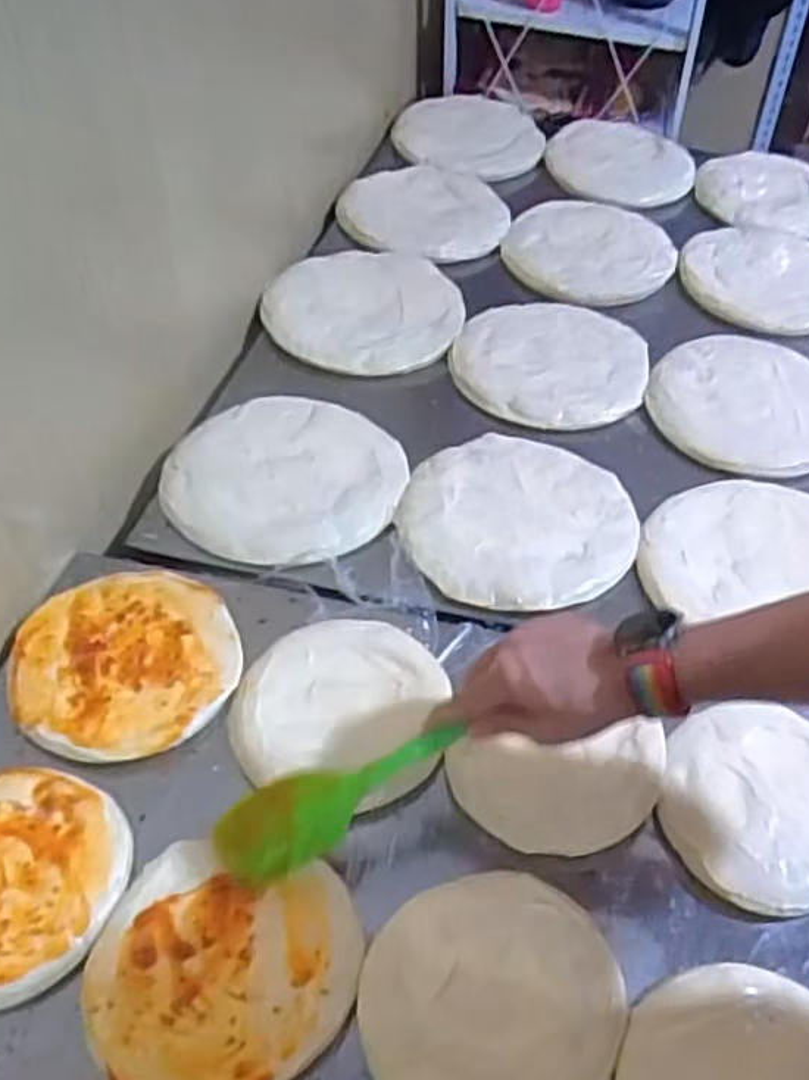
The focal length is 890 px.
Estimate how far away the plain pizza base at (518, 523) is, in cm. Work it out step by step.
Edges: (394, 525), (641, 525)
True span ~ 21.0 cm
Span in the image = 641 - 394 = 247 px
Distance from the camera = focal length * true span / span in the image = 890 * 21.0 / 247 = 75.7 cm
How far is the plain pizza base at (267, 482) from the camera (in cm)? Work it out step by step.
Edges: (158, 481), (409, 481)
True span ~ 21.7 cm
Span in the image = 409 - 158 = 251 px
Distance from the camera = focal length * true span / span in the image = 890 * 21.7 / 251 = 76.9 cm
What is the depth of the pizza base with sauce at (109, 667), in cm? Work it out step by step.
Edges: (5, 667), (243, 667)
True span ~ 16.9 cm
Span in the image = 243 - 5 = 238 px
Distance from the camera = focal length * true span / span in the image = 890 * 16.9 / 238 = 63.2 cm
